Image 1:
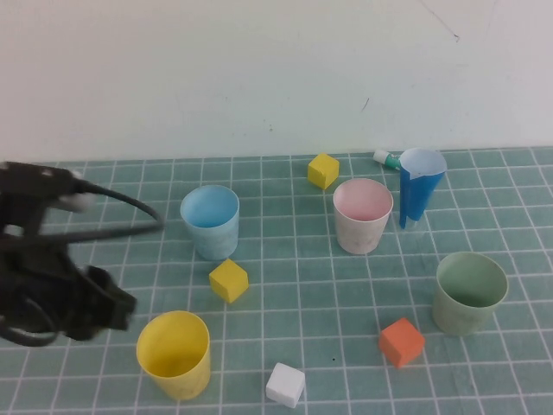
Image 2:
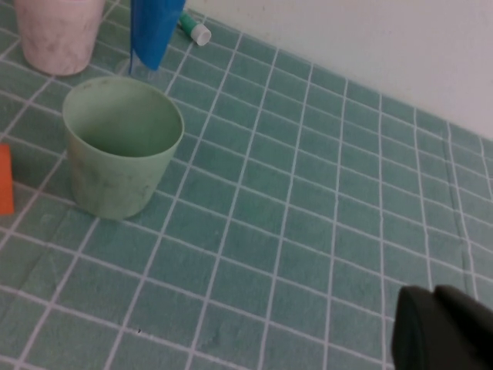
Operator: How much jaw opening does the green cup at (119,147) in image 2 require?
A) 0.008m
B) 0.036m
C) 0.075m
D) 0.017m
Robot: C
